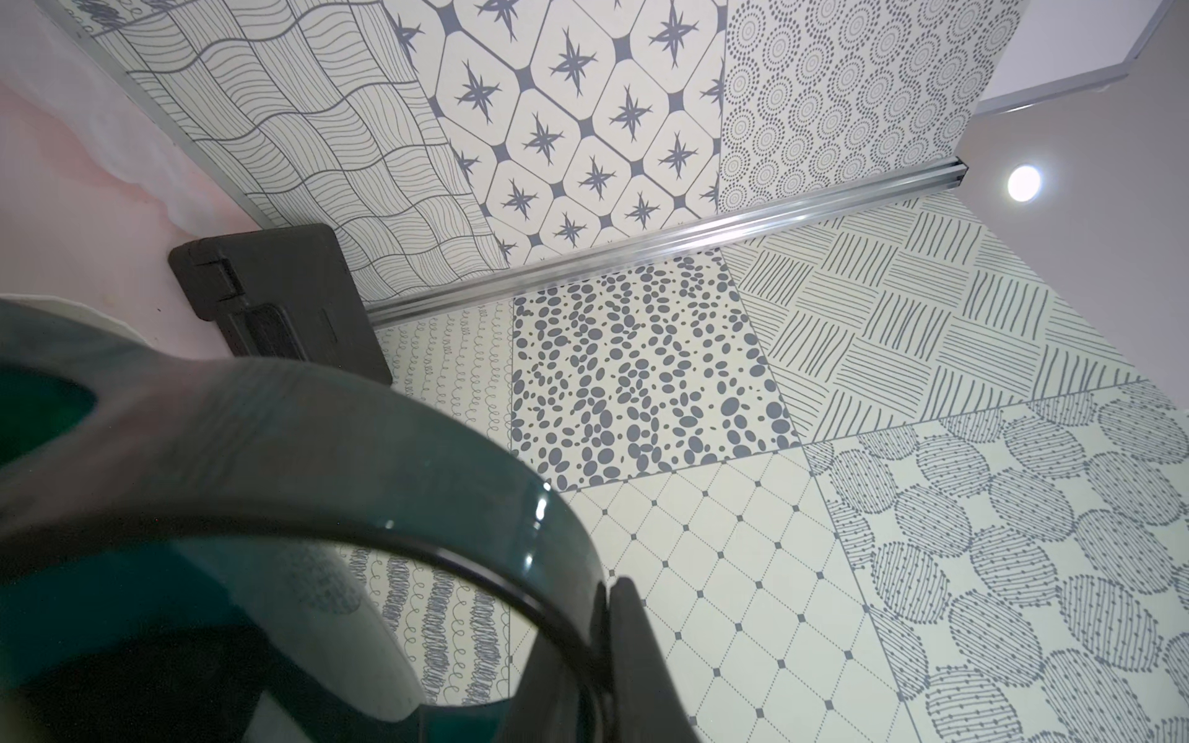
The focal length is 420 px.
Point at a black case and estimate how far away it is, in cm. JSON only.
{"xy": [266, 282], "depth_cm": 44.9}
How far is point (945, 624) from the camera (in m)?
0.353
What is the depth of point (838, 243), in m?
0.603
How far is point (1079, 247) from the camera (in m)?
0.511
